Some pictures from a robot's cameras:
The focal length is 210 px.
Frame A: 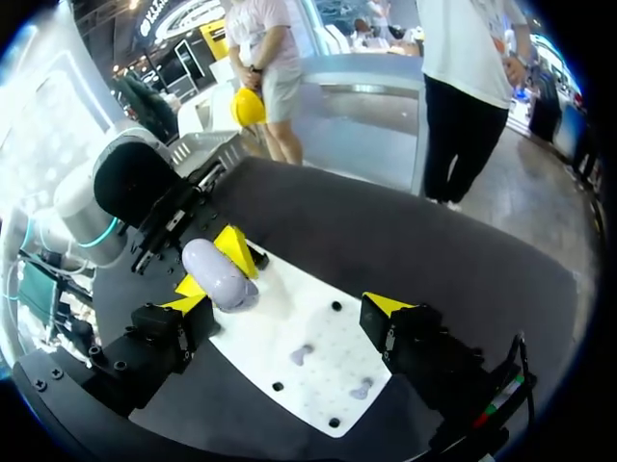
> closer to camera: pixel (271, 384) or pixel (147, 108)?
Pixel (271, 384) is the nearer one.
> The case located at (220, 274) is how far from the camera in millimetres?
Depth: 109 mm.
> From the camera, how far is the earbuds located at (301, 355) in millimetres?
The depth is 176 mm.
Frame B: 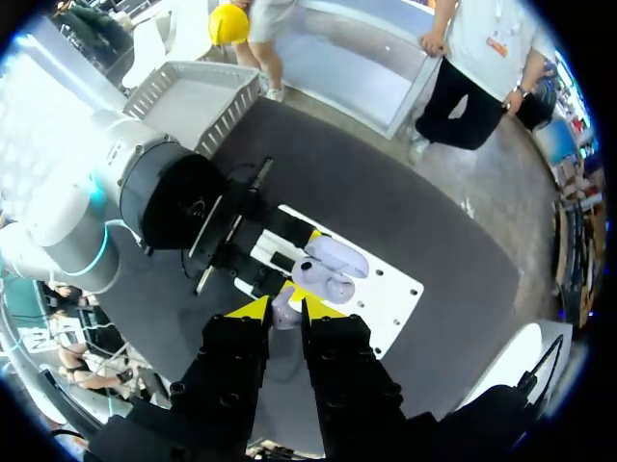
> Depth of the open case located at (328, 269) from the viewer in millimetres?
That's 143 mm.
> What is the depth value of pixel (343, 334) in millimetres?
I'd estimate 77 mm.
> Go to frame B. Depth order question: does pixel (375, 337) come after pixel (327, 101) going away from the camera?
nope
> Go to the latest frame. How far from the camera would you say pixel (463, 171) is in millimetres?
1033 mm, roughly.
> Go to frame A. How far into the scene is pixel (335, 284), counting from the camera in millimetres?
Roughly 246 mm.
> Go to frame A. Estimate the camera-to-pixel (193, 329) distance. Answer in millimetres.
Around 78 mm.
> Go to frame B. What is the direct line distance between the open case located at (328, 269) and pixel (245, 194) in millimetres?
My estimate is 84 mm.
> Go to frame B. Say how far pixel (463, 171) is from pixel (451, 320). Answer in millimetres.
Around 1258 mm.
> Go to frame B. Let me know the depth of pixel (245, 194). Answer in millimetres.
That's 155 mm.
